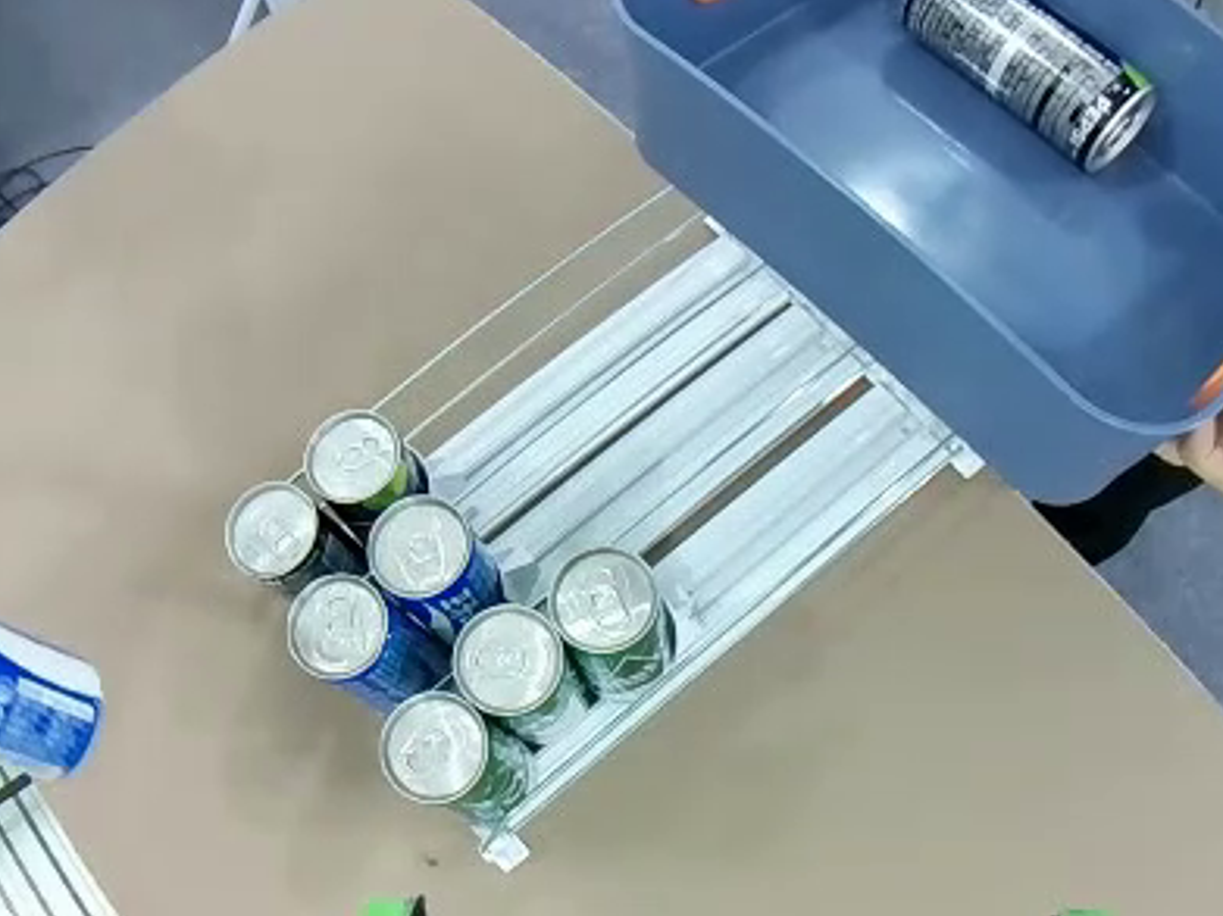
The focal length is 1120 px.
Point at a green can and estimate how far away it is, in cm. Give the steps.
Location: (611, 614)
Edge pixels: (568, 643), (660, 597)
Size in pixels = √((660 - 568)² + (643 - 597)²) = 103 px
Real size ≈ 4.7 cm
Depth = focal length × real size / size in pixels = 1120 × 4.7 / 103 = 51.1 cm
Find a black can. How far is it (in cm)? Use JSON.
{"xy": [964, 10], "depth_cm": 44.7}
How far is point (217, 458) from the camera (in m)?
0.690
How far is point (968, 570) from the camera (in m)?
0.666
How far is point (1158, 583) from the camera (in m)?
1.623
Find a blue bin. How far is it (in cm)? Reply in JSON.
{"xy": [1065, 307], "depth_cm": 46.4}
